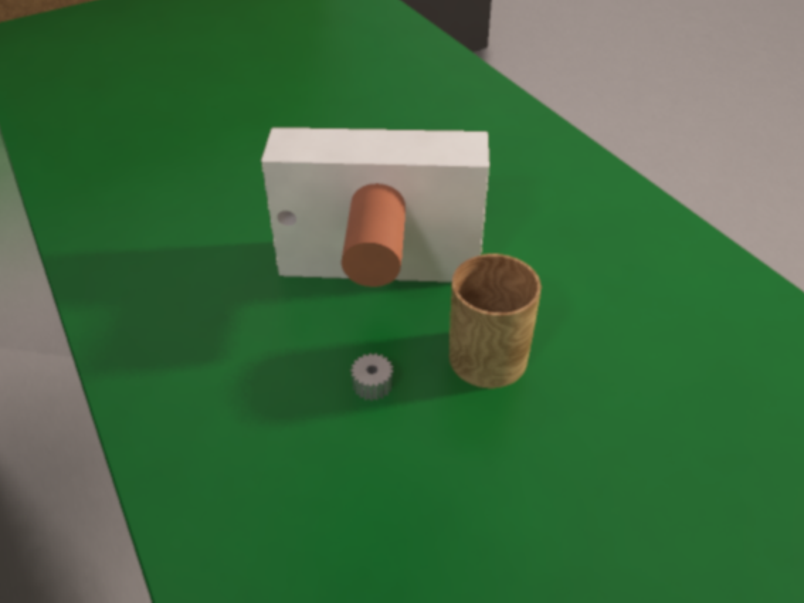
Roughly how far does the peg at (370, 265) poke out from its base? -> 6.8 centimeters
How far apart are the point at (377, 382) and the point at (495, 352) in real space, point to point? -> 8.6 centimeters
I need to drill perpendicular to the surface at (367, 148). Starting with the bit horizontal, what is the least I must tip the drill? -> 90°
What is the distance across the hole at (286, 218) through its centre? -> 1.6 centimeters
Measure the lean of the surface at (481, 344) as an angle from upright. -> 1°
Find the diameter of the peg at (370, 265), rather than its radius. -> 4.3 centimeters
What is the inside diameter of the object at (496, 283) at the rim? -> 5.6 centimeters
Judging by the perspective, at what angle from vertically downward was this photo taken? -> 44°
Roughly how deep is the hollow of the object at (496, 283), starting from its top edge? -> 7.3 centimeters
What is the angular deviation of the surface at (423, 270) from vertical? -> 0°
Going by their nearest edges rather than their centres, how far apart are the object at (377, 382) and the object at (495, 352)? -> 4.6 centimeters
